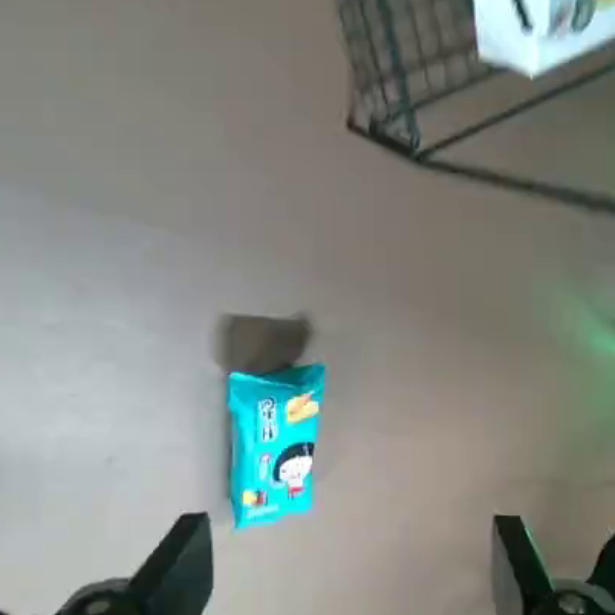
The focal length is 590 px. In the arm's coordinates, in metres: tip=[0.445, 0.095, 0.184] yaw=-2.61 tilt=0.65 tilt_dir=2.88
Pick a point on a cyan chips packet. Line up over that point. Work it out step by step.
Cyan chips packet: at (274, 407)
Where the gripper would land: (193, 258)
Offset right in the image ≈ 0.021 m
Offset up in the image ≈ -0.082 m
Image right, in the arm's axes = (cos(yaw), sin(yaw)) = (cos(-2.61), sin(-2.61)) = (-0.862, -0.507)
Image up, in the arm's axes = (-sin(yaw), cos(yaw)) = (0.507, -0.862)
Move = offset right · image right + offset up · image up = 0.021 · (-0.862, -0.507) + (-0.082) · (0.507, -0.862) = (-0.060, 0.060) m
New position = tip + move = (0.445, 0.095) + (-0.060, 0.060) = (0.385, 0.155) m
Distance to move = √((-0.060)² + 0.060²) = 0.085 m
Lined up before moving (within 0.02 m)? 0.085 ≥ 0.02, so no
